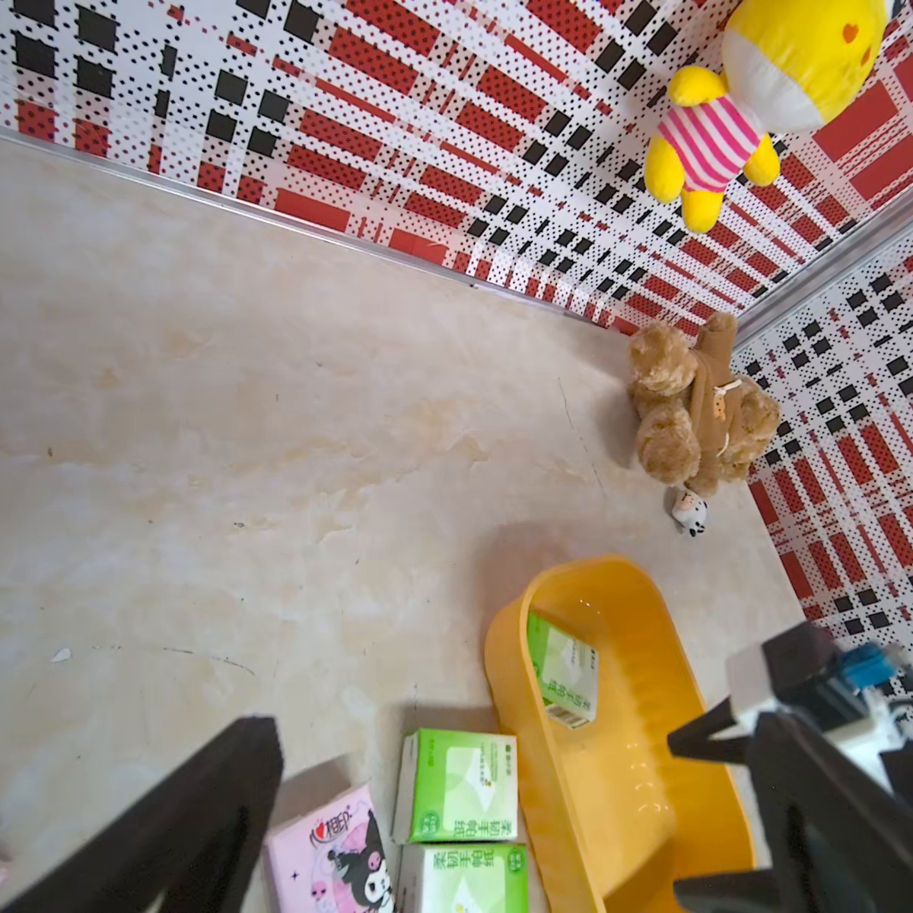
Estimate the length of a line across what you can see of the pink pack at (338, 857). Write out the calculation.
Real span ≈ 5.5 cm
Endpoints: (272, 871), (383, 848)
Span in pixels = √((383 − 272)² + (871 − 848)²) = 113 px
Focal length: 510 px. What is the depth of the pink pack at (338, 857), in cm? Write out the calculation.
Depth = focal length × real span ÷ span in pixels = 510 × 5.5 ÷ 113 = 24.8 cm
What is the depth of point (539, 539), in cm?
47.6
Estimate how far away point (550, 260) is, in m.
0.65
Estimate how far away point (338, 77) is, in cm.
40.4
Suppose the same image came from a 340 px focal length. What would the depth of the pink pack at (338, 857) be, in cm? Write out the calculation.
Depth = focal length × real span ÷ span in pixels = 340 × 5.5 ÷ 113 = 16.5 cm
